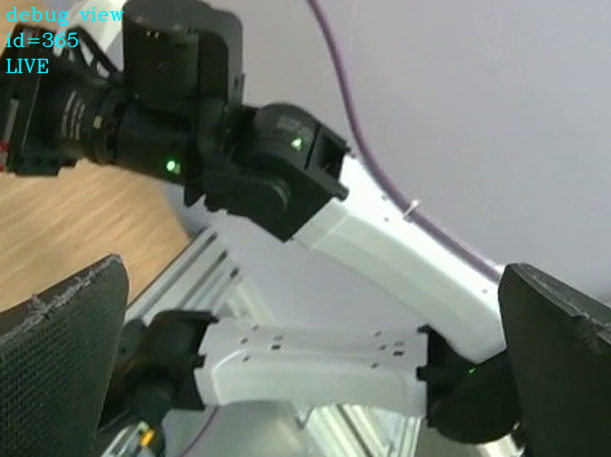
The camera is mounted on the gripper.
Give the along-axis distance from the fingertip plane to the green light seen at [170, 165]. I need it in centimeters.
19.5cm
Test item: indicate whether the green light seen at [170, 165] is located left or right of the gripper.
left
